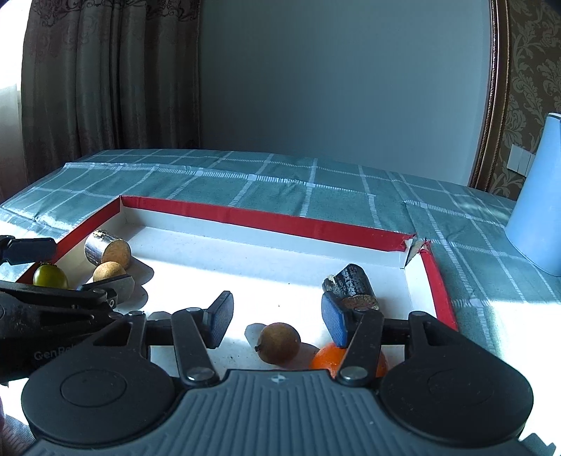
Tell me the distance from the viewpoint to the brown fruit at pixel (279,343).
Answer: approx. 0.137 metres
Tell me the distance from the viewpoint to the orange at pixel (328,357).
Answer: approx. 0.124 metres
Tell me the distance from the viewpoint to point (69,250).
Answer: approx. 0.192 metres
